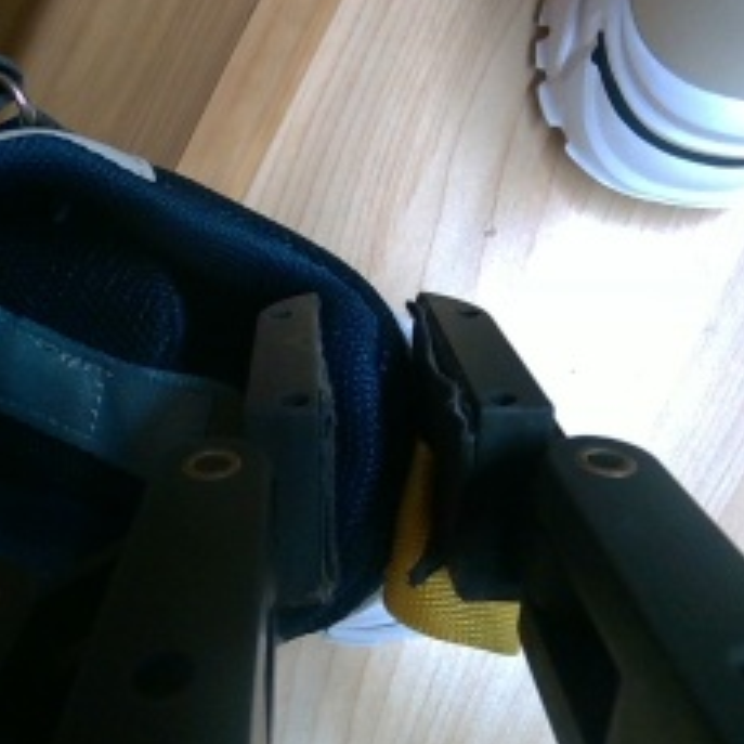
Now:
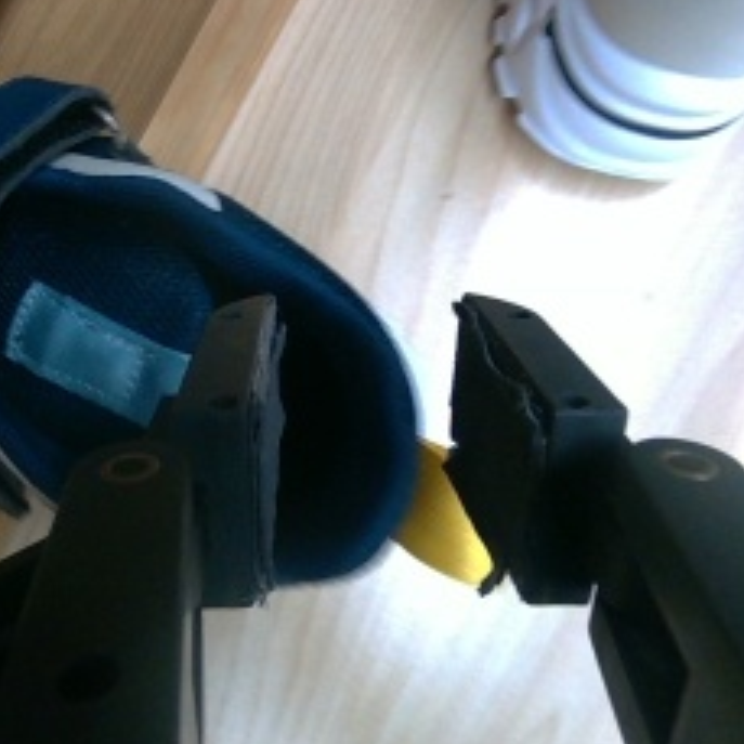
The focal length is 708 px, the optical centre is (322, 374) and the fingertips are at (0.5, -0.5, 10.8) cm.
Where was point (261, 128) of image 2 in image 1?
[291, 168]
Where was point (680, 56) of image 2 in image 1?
[739, 82]
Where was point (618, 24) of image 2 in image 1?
[672, 49]
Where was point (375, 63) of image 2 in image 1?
[409, 94]
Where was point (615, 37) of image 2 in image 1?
[669, 62]
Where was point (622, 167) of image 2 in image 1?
[675, 196]
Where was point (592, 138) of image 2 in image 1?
[645, 166]
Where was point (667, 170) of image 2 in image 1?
[725, 199]
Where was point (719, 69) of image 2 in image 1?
out of view
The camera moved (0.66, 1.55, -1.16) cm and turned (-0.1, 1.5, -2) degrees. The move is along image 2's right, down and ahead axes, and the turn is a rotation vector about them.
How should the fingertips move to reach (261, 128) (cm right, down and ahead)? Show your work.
In image 1: (291, 168)
Lens distortion: small
With the camera's turn undone = (291, 168) rotated by (0.1, -1.5, 2) degrees = (280, 165)
Parallax in y = 165 - 128 = 37 px
Pixels from centre = 165 - 374 = -209 px
Depth = (focal length * move down - pixels from centre * move ahead) / parallax = (708 * 1.55 - (-209) * (-1.16)) / 37 = (1097.4 - 242.44) / 37 = 854.96 / 37 = 23.1 cm
Right of the camera = (x - centre x) * depth / focal length = (261 - 322) * 23.1 / 708 = -2.0 cm
Down from the camera = (y - centre y) * depth / focal length = (128 - 374) * 23.1 / 708 = -8.0 cm
From the fingertips = (right, down, depth) - fingertips = (-2.0, -8.0, 23.1) - (0.5, -0.5, 10.8) = (-2.5, -7.5, 12.3) cm
Between the fingers? no
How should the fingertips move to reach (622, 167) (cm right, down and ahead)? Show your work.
In image 1: (675, 196)
Lens distortion: small
With the camera's turn undone = (675, 196) rotated by (0.1, -1.5, 2) degrees = (658, 209)
Parallax in y = 209 - 167 = 42 px
Pixels from centre = 209 - 374 = -165 px
Depth = (focal length * move down - pixels from centre * move ahead) / parallax = (708 * 1.55 - (-165) * (-1.16)) / 42 = (1097.4 - 191.4) / 42 = 906 / 42 = 21.6 cm
Right of the camera = (x - centre x) * depth / focal length = (622 - 322) * 21.6 / 708 = 9.2 cm
Down from the camera = (y - centre y) * depth / focal length = (167 - 374) * 21.6 / 708 = -6.3 cm
From the fingertips = (right, down, depth) - fingertips = (9.2, -6.3, 21.6) - (0.5, -0.5, 10.8) = (8.7, -5.8, 10.8) cm
Between the fingers? no
